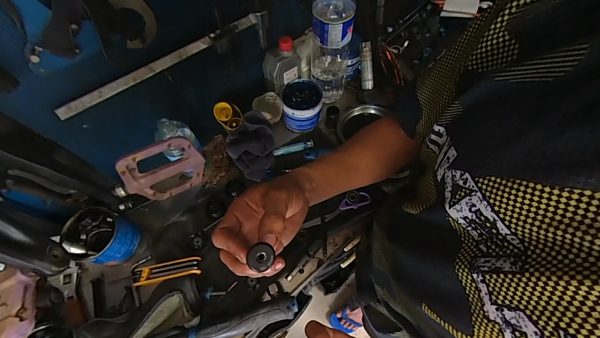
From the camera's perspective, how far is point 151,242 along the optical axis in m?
0.576

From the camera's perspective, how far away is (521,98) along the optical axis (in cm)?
19.9

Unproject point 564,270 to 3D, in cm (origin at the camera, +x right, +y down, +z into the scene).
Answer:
(16.7, 6.4, 16.7)

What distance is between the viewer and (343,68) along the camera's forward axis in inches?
27.11

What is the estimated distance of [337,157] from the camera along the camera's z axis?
385 millimetres

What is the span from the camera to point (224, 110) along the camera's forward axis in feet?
2.112

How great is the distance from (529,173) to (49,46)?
547 millimetres

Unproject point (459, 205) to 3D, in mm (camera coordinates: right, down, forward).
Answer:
(144, 33, 240)

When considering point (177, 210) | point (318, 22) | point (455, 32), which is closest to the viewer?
point (318, 22)

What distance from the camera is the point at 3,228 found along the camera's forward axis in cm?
21.2

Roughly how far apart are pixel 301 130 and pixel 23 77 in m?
0.499

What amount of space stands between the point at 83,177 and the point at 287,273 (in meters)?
0.369

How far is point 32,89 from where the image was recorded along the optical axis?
0.396 m

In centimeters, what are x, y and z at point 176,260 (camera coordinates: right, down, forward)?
(-25.1, 18.5, 53.7)

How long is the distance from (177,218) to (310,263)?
0.310 metres

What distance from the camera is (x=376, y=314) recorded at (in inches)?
19.43

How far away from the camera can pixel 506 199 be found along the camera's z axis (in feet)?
0.654

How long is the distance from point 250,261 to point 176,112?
49.8 centimetres

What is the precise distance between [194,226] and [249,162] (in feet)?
0.604

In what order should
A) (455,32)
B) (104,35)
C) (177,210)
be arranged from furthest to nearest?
1. (455,32)
2. (177,210)
3. (104,35)

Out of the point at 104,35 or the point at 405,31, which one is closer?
the point at 104,35

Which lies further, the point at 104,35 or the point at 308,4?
the point at 308,4

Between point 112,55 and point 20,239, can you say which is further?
point 112,55
